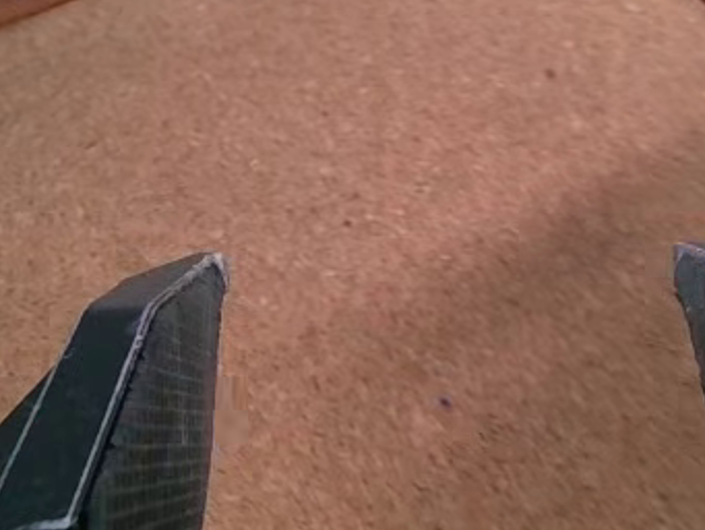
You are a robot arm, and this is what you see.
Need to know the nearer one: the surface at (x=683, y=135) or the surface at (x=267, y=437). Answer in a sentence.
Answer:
For the surface at (x=683, y=135) versus the surface at (x=267, y=437), closer to the camera is the surface at (x=267, y=437).
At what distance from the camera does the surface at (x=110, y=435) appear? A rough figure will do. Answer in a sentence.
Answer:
The z-distance from the camera to the surface at (x=110, y=435) is 7cm.
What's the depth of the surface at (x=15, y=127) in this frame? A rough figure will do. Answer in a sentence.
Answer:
The depth of the surface at (x=15, y=127) is 26cm.
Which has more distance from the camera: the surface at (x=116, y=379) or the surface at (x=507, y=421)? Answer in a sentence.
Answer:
Of the two, the surface at (x=507, y=421) and the surface at (x=116, y=379), the farther is the surface at (x=507, y=421).
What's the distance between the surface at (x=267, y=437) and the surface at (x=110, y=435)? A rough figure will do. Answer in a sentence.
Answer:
In the real scene, the surface at (x=267, y=437) and the surface at (x=110, y=435) are separated by 13cm, point to point.
